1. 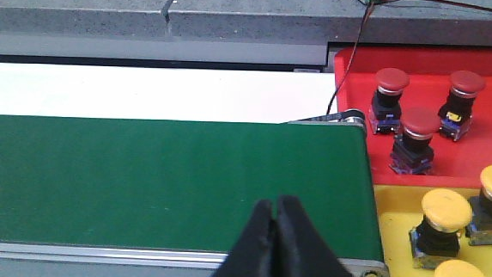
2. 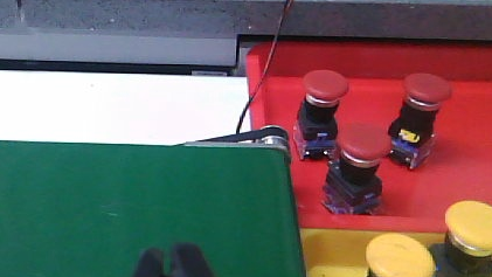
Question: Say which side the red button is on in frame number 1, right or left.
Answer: right

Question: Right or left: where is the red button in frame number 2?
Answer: right

